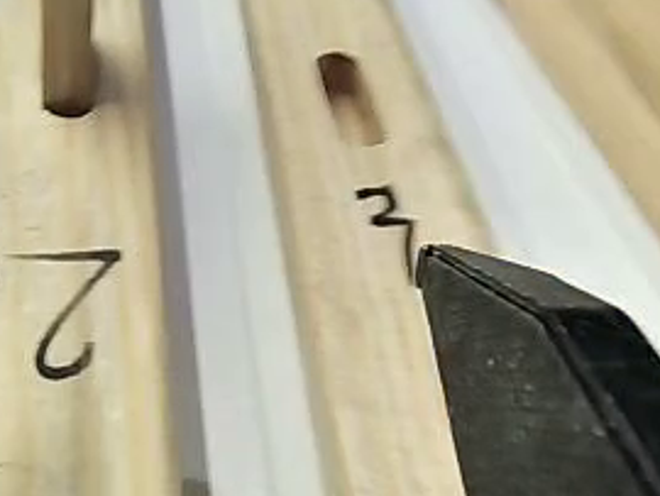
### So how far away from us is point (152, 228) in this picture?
around 13.1 cm

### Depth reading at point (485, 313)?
around 8.2 cm

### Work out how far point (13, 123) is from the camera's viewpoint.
around 14.0 cm

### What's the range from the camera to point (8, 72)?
around 14.8 cm

